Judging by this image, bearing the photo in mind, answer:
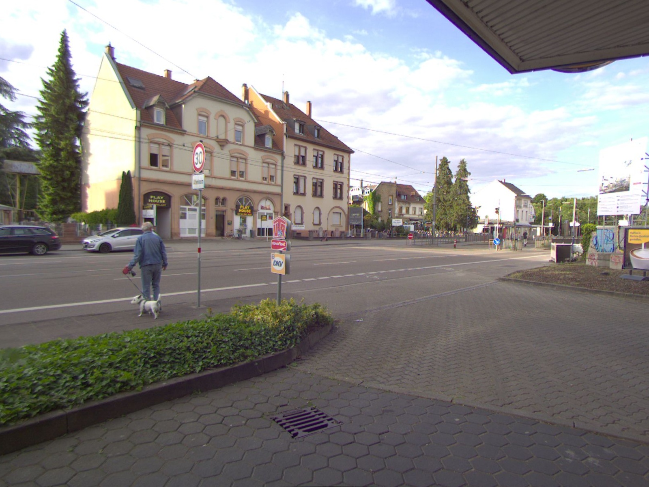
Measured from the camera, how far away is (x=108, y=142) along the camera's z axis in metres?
35.7

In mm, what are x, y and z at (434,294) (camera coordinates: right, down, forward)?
(2914, 1311, 10548)

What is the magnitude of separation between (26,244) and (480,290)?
73.9 ft

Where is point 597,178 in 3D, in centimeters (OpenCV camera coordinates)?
(1315, -299, 1902)

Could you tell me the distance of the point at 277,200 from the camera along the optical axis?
44.5m

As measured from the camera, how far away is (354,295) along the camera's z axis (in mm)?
10285

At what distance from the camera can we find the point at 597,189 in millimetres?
18878

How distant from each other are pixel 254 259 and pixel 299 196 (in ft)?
94.4

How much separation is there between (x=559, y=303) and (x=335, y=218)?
4422 centimetres

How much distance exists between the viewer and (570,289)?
10.6 metres

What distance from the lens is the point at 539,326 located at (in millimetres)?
6786

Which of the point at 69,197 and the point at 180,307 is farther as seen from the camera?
the point at 69,197

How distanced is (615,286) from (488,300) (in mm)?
3584

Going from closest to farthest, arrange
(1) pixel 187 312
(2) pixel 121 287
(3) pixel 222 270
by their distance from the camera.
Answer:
(1) pixel 187 312 < (2) pixel 121 287 < (3) pixel 222 270

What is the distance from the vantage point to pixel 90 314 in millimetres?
7392

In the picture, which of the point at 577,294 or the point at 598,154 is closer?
the point at 577,294

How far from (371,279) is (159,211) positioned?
28.9 metres

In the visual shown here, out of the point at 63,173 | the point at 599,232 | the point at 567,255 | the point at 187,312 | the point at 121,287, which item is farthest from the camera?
the point at 63,173

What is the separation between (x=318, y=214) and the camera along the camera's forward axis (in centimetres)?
4981

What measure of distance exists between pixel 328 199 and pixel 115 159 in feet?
80.8

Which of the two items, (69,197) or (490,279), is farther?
(69,197)

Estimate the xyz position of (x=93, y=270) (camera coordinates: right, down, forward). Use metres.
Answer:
(-7.68, 0.88, 13.42)

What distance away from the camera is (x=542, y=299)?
9424mm
